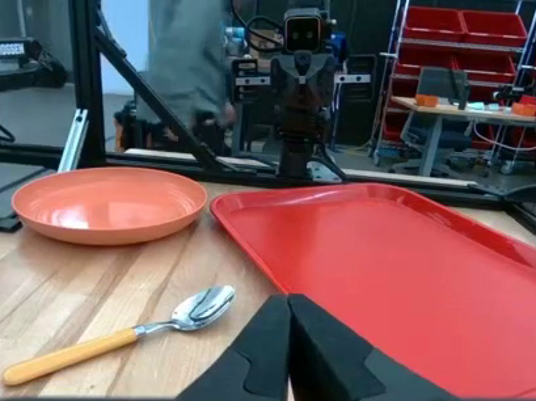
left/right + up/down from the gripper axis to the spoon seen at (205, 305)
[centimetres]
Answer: You'd move 4.4 cm left and 12.9 cm down.
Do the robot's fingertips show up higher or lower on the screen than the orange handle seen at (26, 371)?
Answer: The robot's fingertips are higher in the image.
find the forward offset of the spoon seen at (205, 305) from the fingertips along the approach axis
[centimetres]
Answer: Around 22.8 cm forward.
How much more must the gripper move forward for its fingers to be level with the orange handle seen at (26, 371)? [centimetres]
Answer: Around 14.5 cm to go.
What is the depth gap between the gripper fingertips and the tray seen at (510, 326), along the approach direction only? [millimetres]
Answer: About 243 mm along the axis.
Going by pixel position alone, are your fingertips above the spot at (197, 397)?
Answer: Yes.
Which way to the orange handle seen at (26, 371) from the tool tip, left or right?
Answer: The answer is left.
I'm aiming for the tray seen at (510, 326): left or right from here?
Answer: right
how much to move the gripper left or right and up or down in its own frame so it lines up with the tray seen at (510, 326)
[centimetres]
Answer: Move the gripper 23.9 cm right and 16.1 cm down.
